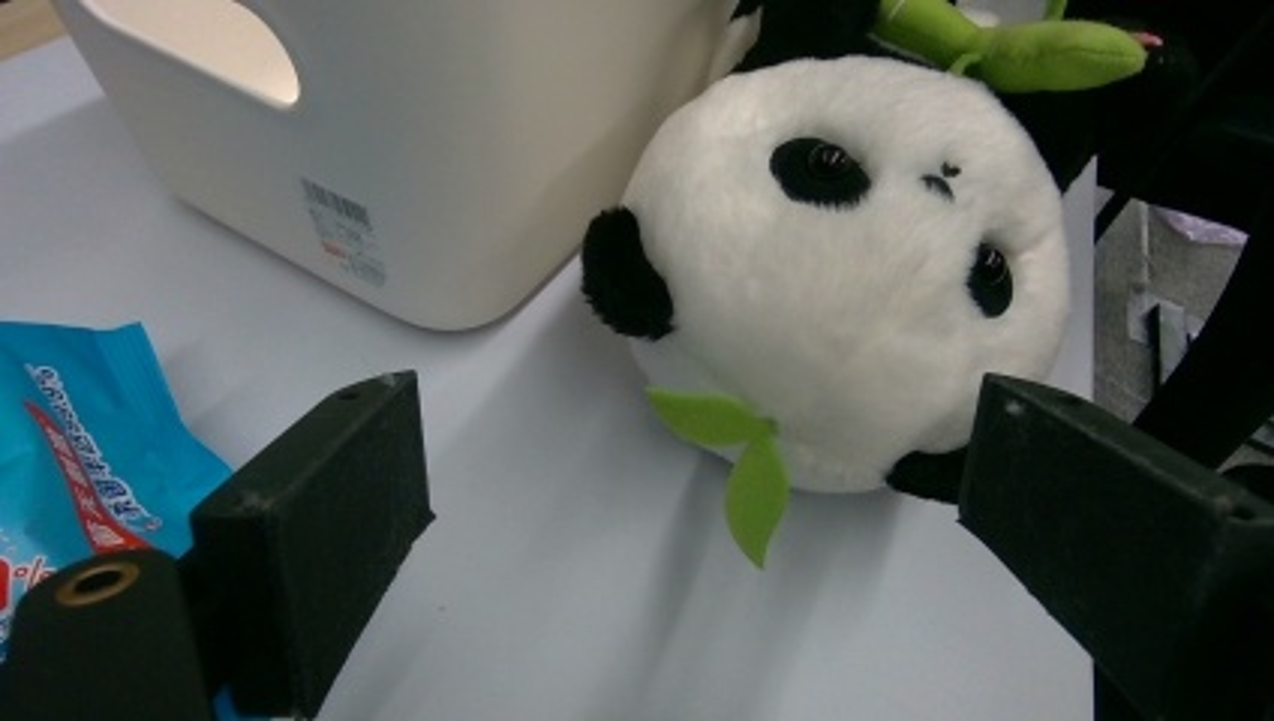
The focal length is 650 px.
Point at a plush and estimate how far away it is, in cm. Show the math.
Position in the image: (824, 253)
Edge pixels: (691, 441), (988, 90)
Apparent size = sqrt((988 - 691)^2 + (441 - 90)^2) = 460 px
Real size: about 11.9 cm
Distance = focal length * real size / apparent size = 650 * 11.9 / 460 = 16.8 cm
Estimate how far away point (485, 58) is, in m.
0.143
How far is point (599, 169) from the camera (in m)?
0.222
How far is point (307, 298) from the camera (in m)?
0.243
